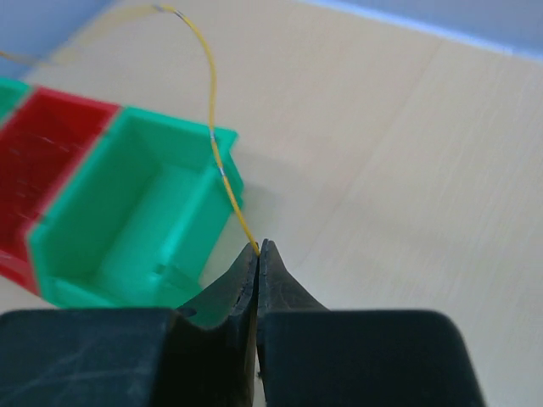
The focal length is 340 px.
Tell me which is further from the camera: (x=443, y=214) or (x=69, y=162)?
(x=69, y=162)

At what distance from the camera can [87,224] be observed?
11.61 inches

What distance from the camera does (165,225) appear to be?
333 mm

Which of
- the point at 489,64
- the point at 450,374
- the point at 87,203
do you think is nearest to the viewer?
the point at 450,374

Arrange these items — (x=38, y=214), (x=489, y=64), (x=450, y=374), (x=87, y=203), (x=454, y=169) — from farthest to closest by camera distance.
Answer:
(x=489, y=64) > (x=454, y=169) > (x=87, y=203) > (x=38, y=214) > (x=450, y=374)

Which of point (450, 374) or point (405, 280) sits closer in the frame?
point (450, 374)

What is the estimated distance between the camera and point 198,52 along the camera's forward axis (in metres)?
0.455

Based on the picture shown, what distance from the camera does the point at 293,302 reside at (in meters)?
0.082

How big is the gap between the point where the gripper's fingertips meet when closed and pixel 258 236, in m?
0.165

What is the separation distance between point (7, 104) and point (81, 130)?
0.114 meters

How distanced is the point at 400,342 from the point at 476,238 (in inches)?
11.71

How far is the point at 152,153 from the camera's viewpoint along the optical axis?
0.344m

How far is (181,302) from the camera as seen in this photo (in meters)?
0.271

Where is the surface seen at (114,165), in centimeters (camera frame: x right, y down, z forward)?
(-14.5, -3.6, 30.4)

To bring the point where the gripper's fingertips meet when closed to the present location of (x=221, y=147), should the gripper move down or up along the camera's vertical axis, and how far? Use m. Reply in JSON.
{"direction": "up", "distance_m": 0.065}

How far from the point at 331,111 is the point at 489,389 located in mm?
285

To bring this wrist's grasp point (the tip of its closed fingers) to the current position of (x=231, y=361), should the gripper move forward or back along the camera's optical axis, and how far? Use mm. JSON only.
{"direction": "back", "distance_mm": 96}

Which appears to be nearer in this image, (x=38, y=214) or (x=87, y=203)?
(x=38, y=214)

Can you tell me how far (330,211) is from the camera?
31.5 centimetres

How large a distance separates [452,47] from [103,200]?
414 mm

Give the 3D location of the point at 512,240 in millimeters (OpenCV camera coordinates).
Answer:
(199, 29, 276)

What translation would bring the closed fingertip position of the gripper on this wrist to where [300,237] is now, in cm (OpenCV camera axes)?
(3.0, 1.0, 15.8)

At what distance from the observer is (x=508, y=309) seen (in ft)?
0.830

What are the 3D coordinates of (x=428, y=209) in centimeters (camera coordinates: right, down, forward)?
(13.9, 0.4, 30.0)

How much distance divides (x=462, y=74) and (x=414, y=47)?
6.6 cm

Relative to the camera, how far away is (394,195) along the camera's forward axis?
31.2 centimetres

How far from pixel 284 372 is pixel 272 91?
398mm
